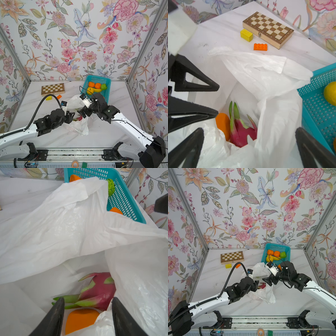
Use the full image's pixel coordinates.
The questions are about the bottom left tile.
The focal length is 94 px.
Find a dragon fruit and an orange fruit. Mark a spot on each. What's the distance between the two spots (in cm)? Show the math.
Dragon fruit: at (98, 293), depth ≈ 20.1 cm
Orange fruit: at (80, 319), depth ≈ 17.7 cm
Difference in the image plane ≈ 5.2 cm
Depth difference = 20.1 - 17.7 = 2.4 cm
Distance = √(difference in the image plane² + depth difference²) = √(5.2² + 2.4²) = 5.7 cm
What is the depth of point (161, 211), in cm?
11.9
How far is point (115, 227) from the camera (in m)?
0.140
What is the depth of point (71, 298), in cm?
22.9
